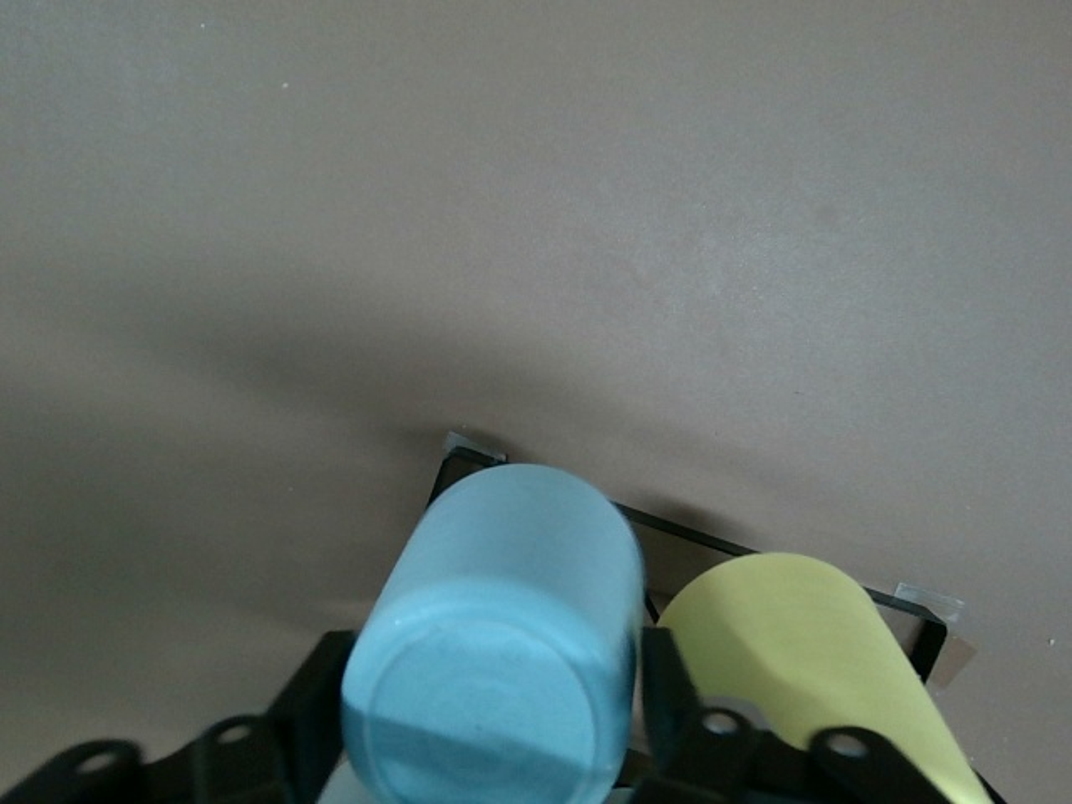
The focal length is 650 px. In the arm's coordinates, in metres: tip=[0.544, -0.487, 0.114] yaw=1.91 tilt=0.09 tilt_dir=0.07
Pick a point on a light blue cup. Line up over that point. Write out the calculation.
Light blue cup: pixel (493, 665)
Spot straight below the gripper: (500, 654)
Error right in the image: about 0.003 m
Error up in the image: about 0.019 m
Image right, in the arm's axes = (cos(yaw), sin(yaw)) = (cos(1.91), sin(1.91)) = (-0.333, 0.943)
Image up, in the arm's axes = (-sin(yaw), cos(yaw)) = (-0.943, -0.333)
Move = error right * image right + error up * image up = 0.003 * (-0.333, 0.943) + 0.019 * (-0.943, -0.333) = (-0.019, -0.003) m
New position = tip + move = (0.544, -0.487) + (-0.019, -0.003) = (0.525, -0.490) m
Length of the move = sqrt((-0.019)^2 + (-0.003)^2) = 0.019 m
Lined up before moving (within 0.02 m)? 0.019 < 0.02, so yes
